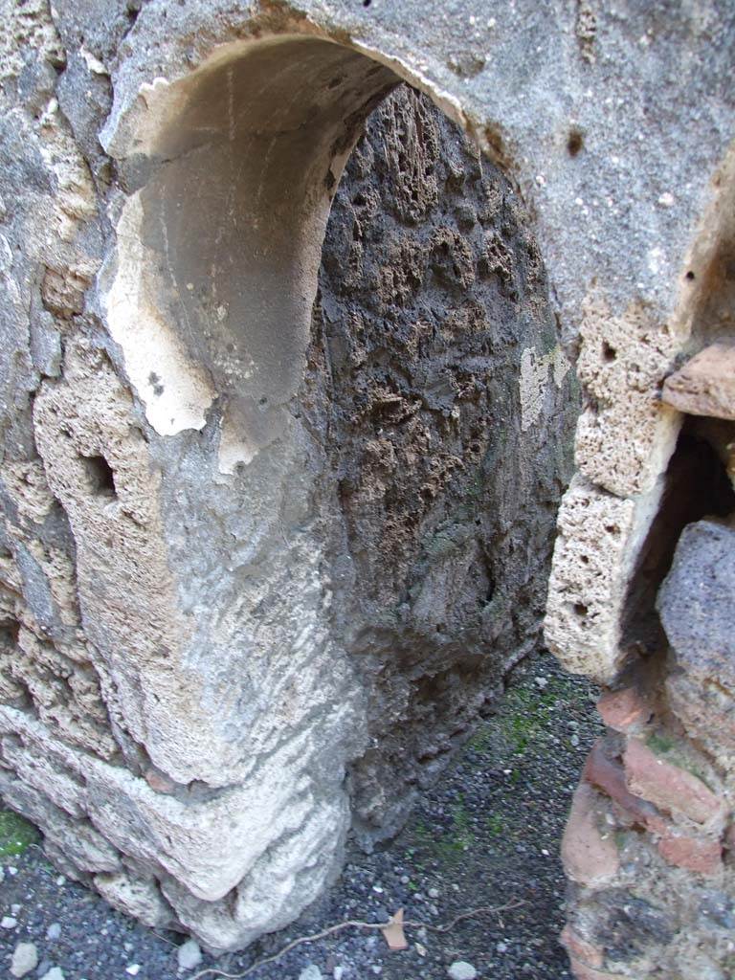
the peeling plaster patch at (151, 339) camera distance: 1139 mm
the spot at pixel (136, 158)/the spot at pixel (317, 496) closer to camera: the spot at pixel (136, 158)
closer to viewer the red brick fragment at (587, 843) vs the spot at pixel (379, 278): the red brick fragment at (587, 843)
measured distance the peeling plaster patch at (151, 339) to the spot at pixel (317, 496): 297 mm
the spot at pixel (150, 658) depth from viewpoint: 1256 mm
